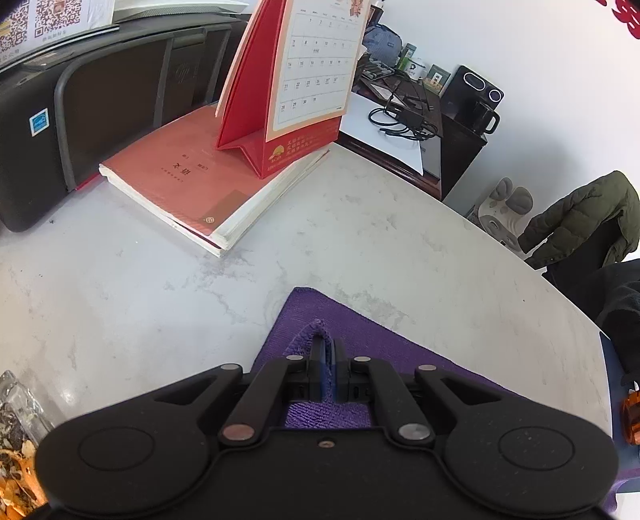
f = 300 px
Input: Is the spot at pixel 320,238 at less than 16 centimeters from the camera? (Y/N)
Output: N
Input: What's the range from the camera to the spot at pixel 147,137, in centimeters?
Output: 27.3 centimeters
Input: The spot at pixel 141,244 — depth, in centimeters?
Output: 24.0 centimeters
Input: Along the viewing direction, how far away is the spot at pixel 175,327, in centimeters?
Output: 21.1 centimeters
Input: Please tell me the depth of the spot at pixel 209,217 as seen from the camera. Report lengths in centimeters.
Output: 24.5 centimeters
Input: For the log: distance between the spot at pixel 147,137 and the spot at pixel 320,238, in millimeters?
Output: 238 millimeters
